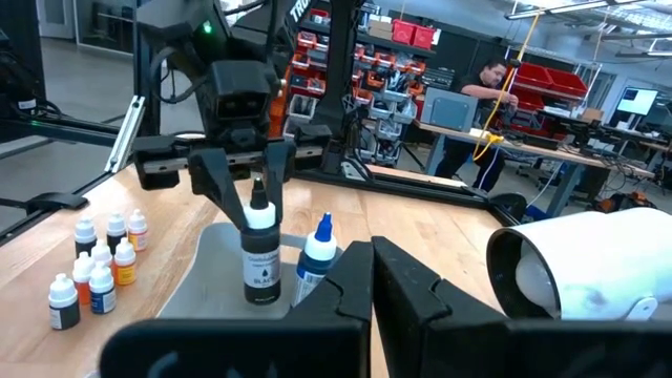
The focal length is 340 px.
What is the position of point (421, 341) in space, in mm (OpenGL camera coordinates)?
(15, -27, -62)

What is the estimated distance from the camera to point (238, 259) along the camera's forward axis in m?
0.346

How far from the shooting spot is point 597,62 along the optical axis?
410.4 cm

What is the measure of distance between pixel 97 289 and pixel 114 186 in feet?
0.902

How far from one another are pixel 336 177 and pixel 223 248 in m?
0.391

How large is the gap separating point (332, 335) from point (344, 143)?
0.660 m

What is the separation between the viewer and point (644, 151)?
128.68 inches

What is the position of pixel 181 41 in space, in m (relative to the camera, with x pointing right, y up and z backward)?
(-0.140, 0.135, -0.305)

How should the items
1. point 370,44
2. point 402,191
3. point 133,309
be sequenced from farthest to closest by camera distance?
point 370,44
point 402,191
point 133,309

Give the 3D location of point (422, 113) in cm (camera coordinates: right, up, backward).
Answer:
(53.9, 49.9, -217.6)

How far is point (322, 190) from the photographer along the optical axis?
0.663m

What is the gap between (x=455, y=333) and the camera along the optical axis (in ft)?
0.161

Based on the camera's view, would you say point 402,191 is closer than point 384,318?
No

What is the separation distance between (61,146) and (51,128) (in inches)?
94.25

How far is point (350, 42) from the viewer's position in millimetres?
592

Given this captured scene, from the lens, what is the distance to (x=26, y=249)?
35.4 centimetres

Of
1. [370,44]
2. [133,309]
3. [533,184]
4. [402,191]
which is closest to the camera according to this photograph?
[133,309]

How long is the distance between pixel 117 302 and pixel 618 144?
3.972 metres

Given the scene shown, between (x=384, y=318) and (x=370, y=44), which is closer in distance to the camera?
(x=384, y=318)

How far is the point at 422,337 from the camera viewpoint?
0.061m

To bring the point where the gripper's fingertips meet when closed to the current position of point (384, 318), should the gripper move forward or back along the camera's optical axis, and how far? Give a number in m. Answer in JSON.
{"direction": "back", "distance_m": 0.022}

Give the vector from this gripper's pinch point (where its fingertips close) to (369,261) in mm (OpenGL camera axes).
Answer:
(-3, 1, 23)

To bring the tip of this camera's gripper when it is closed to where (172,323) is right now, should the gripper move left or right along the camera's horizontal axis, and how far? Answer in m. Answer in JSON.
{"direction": "left", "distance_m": 0.028}

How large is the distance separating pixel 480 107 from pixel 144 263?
8.019 feet

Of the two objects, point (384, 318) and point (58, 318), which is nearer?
point (384, 318)

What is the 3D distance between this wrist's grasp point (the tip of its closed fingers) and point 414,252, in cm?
42.6

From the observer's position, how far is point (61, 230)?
0.394 m
